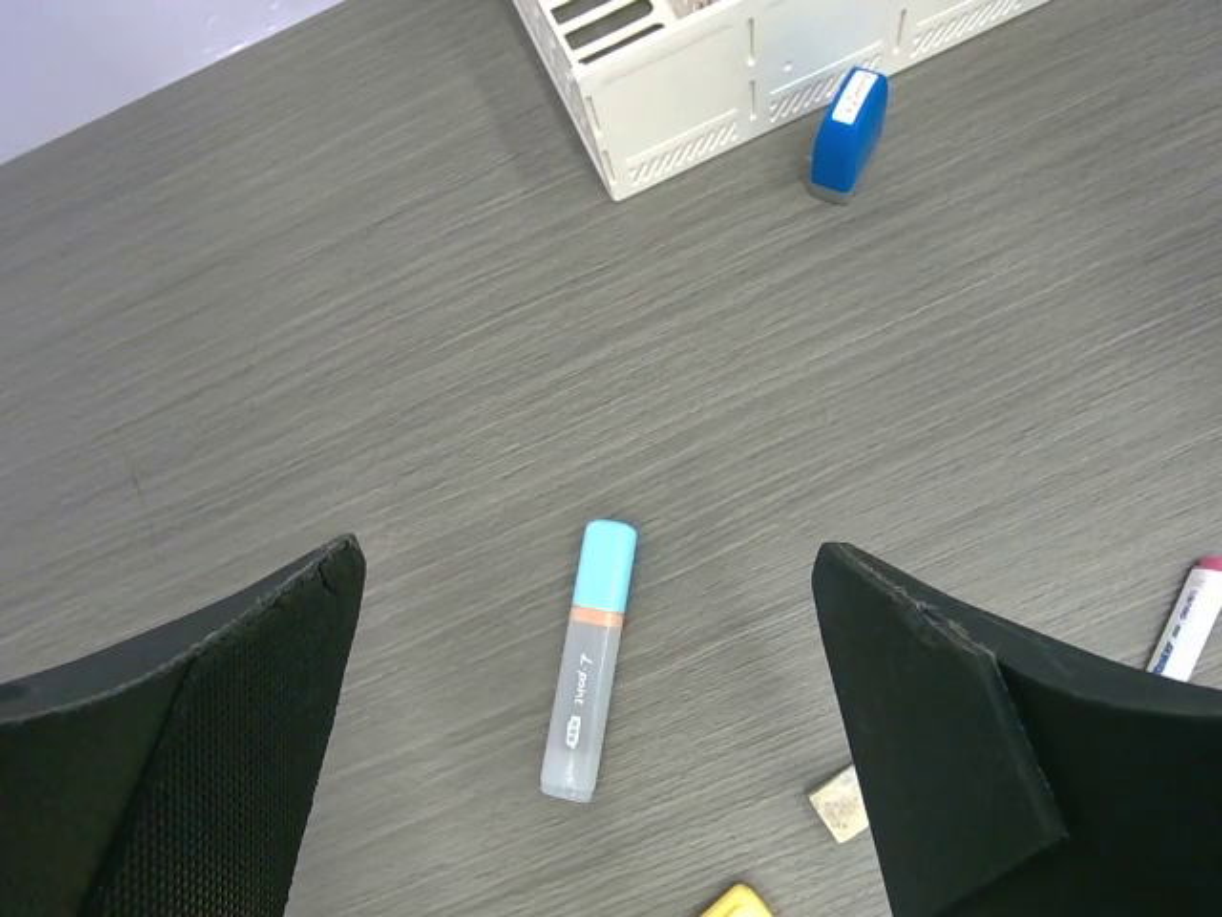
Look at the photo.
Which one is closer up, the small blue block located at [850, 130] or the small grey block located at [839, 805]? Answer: small grey block
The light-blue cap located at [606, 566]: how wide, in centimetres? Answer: 2.3
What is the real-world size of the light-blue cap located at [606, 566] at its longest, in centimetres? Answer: 3.9
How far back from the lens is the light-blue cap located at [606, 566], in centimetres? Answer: 32.8
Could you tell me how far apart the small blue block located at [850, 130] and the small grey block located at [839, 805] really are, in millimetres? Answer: 288
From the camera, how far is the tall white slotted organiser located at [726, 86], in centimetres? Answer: 36.3
